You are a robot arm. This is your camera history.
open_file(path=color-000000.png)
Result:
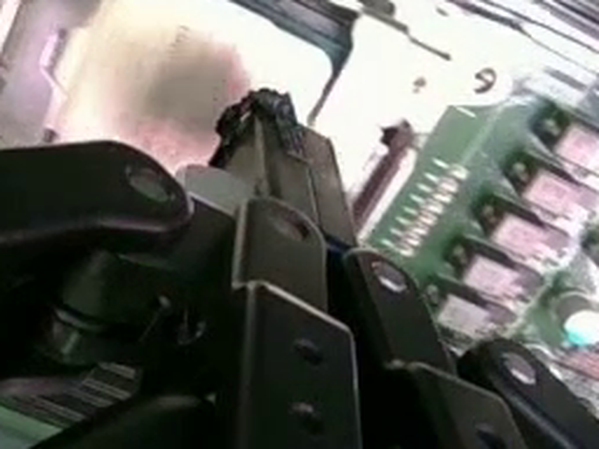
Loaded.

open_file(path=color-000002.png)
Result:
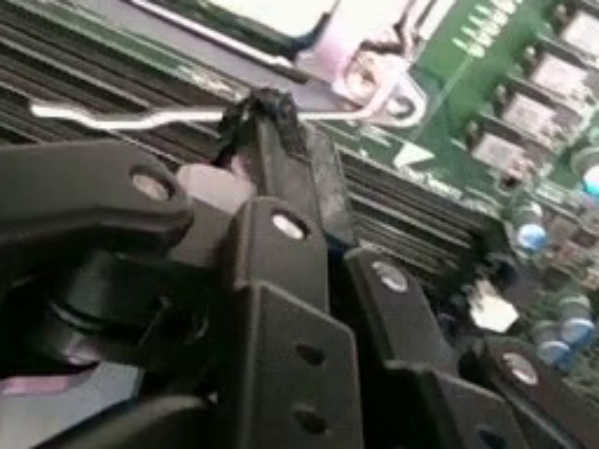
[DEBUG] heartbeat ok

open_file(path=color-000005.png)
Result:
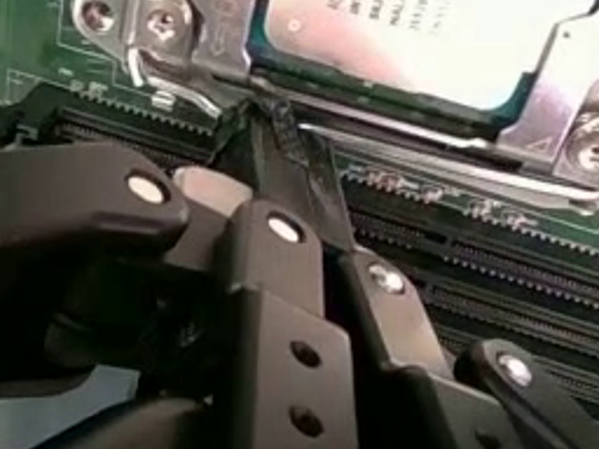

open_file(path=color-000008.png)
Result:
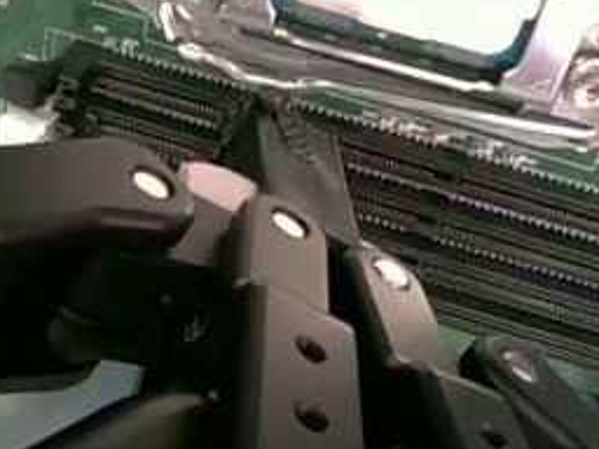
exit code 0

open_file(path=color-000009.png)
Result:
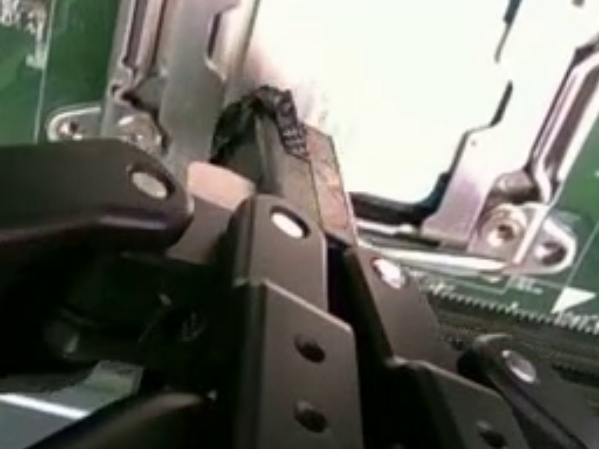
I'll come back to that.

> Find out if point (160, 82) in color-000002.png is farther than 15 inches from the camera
No
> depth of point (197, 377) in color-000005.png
Approx. 4.0 inches
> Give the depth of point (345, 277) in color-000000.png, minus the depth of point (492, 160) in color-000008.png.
-1.9 inches
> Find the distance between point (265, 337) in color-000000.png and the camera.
Approx. 3.7 inches
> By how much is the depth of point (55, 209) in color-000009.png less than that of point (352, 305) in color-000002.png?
0.9 inches
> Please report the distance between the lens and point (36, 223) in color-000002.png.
Approx. 3.8 inches
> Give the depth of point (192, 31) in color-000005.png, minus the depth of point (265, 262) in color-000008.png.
1.5 inches
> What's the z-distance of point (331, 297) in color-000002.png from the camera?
Approx. 5.0 inches
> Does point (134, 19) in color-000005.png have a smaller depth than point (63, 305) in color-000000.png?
No
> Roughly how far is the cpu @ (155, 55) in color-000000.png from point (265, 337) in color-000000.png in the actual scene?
Approx. 3.2 inches
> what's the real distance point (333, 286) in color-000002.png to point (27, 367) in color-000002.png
Approx. 1.7 inches
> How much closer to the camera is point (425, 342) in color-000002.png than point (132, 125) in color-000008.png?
2.4 inches
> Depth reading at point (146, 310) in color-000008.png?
Approx. 4.4 inches
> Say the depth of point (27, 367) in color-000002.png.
Approx. 4.3 inches
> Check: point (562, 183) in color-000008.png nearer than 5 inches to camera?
No
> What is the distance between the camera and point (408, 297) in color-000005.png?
Approx. 5.1 inches
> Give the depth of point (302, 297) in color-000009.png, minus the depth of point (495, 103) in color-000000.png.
-2.8 inches
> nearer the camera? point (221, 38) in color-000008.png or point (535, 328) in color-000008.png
Point (221, 38) in color-000008.png
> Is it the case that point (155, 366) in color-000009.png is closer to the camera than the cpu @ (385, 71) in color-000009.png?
Yes
